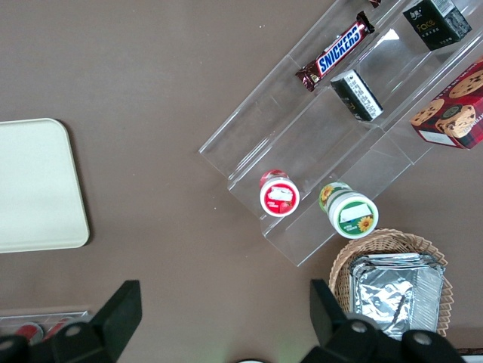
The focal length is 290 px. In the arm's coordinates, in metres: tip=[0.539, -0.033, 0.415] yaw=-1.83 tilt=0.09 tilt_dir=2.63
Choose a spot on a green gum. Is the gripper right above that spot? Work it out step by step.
Green gum: at (349, 212)
Going straight down, the gripper lands at: (245, 163)
Error right in the picture ~ 0.128 m
Error up in the picture ~ -0.026 m
Picture right, in the arm's axes = (cos(yaw), sin(yaw)) = (cos(-1.83), sin(-1.83)) = (-0.256, -0.967)
Picture up, in the arm's axes = (-sin(yaw), cos(yaw)) = (0.967, -0.256)
Move = error right * picture right + error up * picture up = 0.128 * (-0.256, -0.967) + (-0.026) * (0.967, -0.256) = (-0.058, -0.117) m
New position = tip + move = (0.539, -0.033) + (-0.058, -0.117) = (0.481, -0.150) m
Distance to move = sqrt((-0.058)**2 + (-0.117)**2) = 0.131 m
Lined up (within 0.02 m)? 0.131 >= 0.02, so no
